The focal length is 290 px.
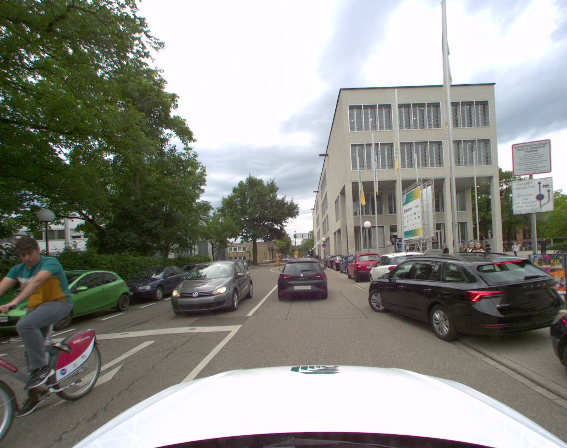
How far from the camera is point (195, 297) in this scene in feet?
25.5

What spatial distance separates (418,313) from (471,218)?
36.7 meters

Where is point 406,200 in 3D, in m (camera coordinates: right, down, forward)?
(8.12, -1.53, 18.78)

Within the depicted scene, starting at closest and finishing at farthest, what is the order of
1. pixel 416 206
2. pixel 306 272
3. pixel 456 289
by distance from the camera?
pixel 456 289 < pixel 306 272 < pixel 416 206

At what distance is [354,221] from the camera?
119 ft

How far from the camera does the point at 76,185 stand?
13.6 meters

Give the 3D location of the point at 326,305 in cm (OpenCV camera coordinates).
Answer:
(132, 242, 852)

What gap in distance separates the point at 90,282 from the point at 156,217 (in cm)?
1050

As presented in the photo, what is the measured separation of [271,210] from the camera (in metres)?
55.5

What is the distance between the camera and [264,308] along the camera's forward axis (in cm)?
822

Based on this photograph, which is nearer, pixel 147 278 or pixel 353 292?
pixel 353 292

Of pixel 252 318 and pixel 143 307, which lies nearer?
pixel 252 318

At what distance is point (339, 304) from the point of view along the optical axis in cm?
852

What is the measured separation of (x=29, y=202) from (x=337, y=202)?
31143 millimetres

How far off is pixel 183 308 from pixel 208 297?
757 millimetres

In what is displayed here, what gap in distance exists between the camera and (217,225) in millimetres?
40596

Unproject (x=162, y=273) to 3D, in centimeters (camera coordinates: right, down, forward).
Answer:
(-532, 224, 1336)

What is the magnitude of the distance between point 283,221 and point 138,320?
49.7 m

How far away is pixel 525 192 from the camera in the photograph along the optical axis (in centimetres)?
5941

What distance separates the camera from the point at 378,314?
6833 mm

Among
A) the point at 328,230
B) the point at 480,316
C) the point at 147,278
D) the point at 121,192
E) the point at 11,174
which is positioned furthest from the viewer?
the point at 328,230

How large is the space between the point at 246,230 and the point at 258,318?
5230 centimetres

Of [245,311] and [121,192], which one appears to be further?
[121,192]
